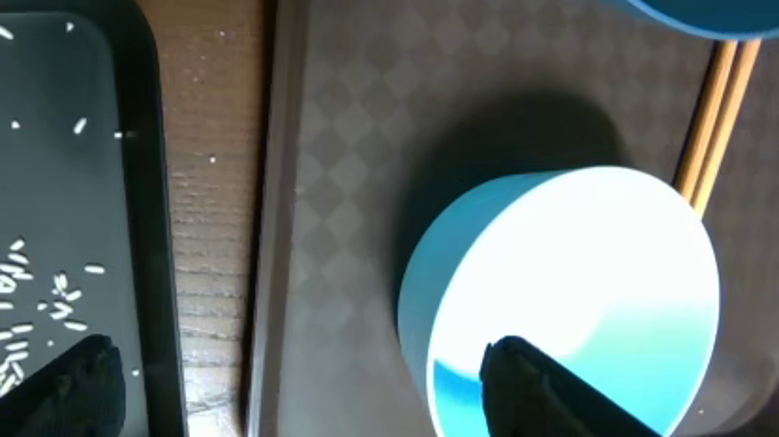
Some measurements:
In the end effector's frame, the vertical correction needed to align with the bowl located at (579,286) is 0.09 meters down.
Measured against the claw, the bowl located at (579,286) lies right.
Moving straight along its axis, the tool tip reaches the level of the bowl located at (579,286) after 0.13 meters.
